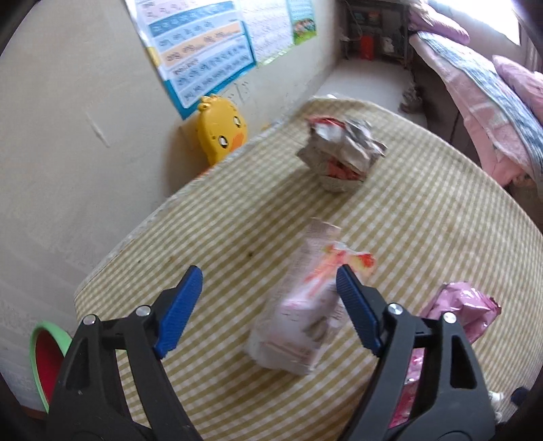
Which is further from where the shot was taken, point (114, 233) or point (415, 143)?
point (114, 233)

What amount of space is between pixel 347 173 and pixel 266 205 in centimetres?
8.1

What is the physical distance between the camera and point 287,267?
0.16 metres

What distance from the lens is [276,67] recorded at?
0.75m

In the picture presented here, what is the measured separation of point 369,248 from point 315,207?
0.06 metres

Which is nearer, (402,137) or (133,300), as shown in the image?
(133,300)

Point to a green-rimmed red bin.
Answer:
(44, 360)

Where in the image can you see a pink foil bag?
[458, 312]

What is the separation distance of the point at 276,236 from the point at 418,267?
0.13m

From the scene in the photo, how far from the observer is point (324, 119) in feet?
0.51

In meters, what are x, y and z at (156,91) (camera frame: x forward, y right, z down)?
(0.372, -0.262, -0.285)

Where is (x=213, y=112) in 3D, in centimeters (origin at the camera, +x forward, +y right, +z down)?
(47.2, -14.2, -25.6)

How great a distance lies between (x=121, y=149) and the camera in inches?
13.84

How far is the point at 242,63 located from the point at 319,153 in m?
0.63

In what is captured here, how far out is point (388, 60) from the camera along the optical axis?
142.3 centimetres

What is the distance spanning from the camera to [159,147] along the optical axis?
17.36 inches

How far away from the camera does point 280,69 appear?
2.553 ft

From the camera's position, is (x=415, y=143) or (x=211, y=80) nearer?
(x=415, y=143)

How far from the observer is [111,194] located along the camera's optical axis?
35.9 cm
